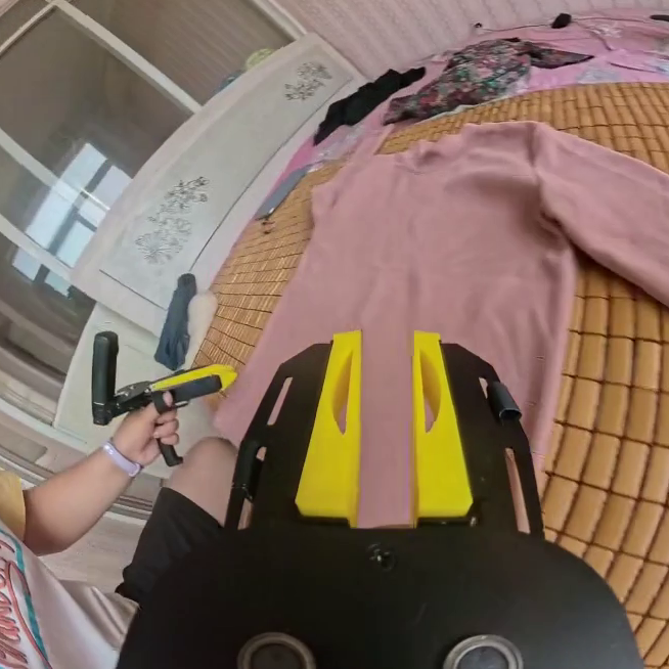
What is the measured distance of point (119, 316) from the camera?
3.543 feet

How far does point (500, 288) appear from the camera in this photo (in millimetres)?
278

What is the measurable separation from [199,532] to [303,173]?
122.1 cm

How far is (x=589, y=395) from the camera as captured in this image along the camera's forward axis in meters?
0.172

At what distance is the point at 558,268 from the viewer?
23.1cm

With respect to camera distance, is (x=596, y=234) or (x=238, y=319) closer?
(x=596, y=234)

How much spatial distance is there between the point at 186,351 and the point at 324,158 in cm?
90.0

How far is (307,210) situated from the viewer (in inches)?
32.36

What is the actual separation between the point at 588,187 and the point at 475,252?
0.572ft

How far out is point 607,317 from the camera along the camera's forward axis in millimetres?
183

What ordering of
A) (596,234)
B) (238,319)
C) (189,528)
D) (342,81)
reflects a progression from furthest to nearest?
(342,81), (238,319), (189,528), (596,234)

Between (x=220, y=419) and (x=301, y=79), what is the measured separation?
1746 millimetres

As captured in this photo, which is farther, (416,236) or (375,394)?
(416,236)

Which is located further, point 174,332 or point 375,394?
point 174,332

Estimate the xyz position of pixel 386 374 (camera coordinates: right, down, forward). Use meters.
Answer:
(0.059, 0.047, 0.330)

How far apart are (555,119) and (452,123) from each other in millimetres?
275

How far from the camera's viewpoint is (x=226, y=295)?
0.963 metres

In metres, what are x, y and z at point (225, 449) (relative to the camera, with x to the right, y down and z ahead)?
(-0.215, 0.218, 0.519)

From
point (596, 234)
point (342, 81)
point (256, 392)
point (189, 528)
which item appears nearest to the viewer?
point (596, 234)

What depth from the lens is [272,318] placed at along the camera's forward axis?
584 mm

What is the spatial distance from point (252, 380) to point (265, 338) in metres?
0.086

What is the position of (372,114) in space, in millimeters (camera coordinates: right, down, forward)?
(132, -947, 1025)

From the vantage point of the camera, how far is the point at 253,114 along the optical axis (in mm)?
1184
